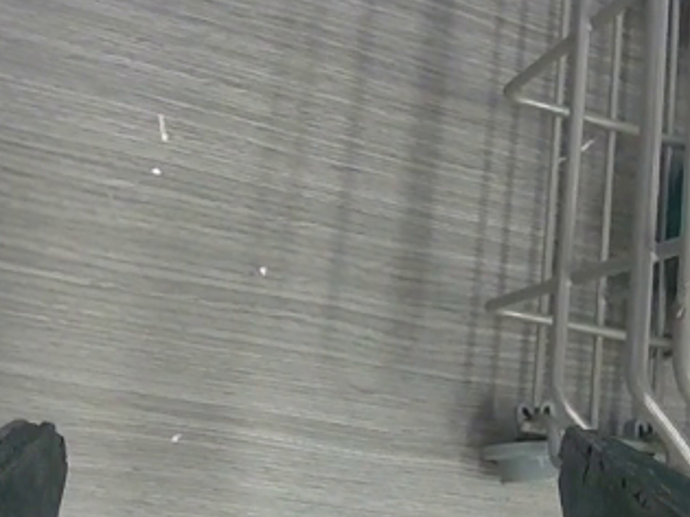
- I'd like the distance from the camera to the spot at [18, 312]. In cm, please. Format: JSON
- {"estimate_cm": 30.3}
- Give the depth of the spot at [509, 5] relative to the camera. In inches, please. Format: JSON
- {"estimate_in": 15.7}
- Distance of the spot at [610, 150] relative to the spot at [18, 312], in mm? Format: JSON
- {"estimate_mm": 262}
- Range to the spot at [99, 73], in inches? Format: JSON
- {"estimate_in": 13.0}
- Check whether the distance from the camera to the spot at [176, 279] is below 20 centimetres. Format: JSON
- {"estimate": false}
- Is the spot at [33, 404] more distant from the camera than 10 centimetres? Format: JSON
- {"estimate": true}
